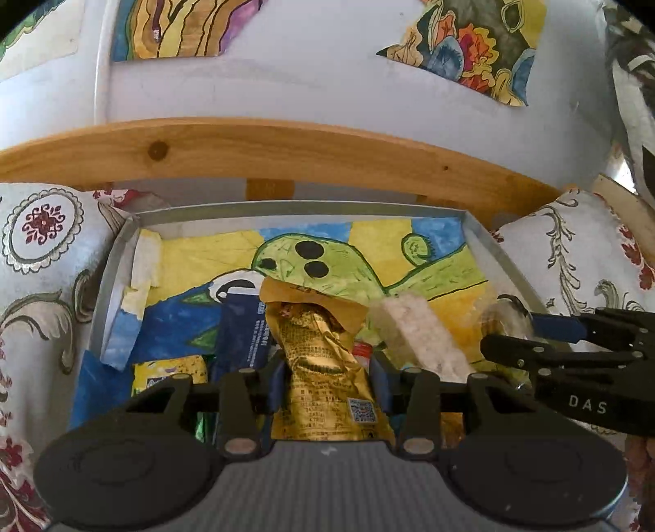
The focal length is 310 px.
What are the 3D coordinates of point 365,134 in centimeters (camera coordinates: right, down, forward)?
(3.4, -14.2, 26.2)

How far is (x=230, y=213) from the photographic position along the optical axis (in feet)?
0.851

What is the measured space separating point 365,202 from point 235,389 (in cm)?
24.1

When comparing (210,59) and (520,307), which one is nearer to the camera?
(520,307)

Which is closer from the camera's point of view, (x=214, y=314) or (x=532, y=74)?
(x=214, y=314)

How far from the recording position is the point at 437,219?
0.319 meters

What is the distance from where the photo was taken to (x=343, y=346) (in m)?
0.143

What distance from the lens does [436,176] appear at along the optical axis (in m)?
0.296

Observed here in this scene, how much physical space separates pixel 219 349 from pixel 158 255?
0.356 ft

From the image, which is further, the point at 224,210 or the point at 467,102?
the point at 467,102

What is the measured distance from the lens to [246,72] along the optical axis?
249 mm

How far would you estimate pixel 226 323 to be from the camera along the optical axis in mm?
207

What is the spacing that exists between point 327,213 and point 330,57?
176 mm

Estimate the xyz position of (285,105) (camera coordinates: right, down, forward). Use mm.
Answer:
(-47, -191, 283)

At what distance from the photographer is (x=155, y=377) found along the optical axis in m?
0.153

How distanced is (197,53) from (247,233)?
20.4 centimetres

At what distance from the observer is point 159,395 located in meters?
0.078

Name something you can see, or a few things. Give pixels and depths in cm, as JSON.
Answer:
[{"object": "crinkled gold snack packet", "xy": [324, 360], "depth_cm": 13.5}, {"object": "dark blue packet", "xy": [242, 327], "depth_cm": 20.7}, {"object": "shallow grey tray", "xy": [498, 262], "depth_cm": 28.2}, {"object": "wooden rail", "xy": [287, 143], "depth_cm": 24.8}]
